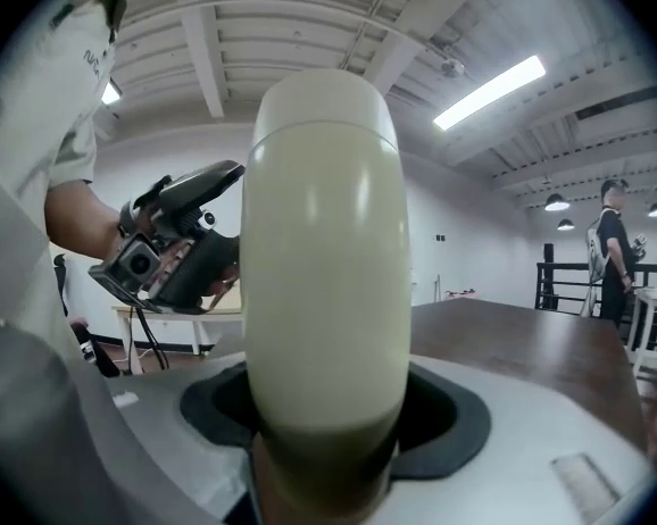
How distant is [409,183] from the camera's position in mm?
2195

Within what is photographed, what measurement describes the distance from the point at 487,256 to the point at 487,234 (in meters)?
0.438

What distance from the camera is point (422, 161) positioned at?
7.407 ft

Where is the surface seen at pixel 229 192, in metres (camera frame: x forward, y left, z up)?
(1.607, 1.052, 0.748)

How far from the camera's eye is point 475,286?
2560 mm

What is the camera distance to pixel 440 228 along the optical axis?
92.10 inches

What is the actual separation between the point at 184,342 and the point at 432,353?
2.253m

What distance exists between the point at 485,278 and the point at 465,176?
2023 millimetres

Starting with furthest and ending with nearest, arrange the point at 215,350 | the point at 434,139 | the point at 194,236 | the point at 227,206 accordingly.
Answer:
the point at 434,139, the point at 227,206, the point at 215,350, the point at 194,236

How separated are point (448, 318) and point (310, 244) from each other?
70.1 centimetres

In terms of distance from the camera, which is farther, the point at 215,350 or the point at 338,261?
the point at 215,350

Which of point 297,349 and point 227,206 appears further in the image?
point 227,206

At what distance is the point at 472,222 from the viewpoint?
8.370 feet

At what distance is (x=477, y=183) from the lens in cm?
263.1

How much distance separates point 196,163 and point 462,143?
3685mm

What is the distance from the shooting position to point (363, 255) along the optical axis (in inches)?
2.23

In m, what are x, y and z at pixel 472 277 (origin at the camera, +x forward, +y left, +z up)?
(2.532, -2.588, -0.257)

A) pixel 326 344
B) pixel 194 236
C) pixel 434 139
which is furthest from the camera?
pixel 434 139

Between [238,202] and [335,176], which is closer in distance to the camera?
[335,176]

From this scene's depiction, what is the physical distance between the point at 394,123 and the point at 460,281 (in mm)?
2678

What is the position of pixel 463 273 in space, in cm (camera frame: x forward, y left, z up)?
(246.9, -229.8, -16.8)

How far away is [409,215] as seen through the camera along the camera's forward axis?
2.192 m

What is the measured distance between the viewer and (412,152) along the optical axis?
2.140 m
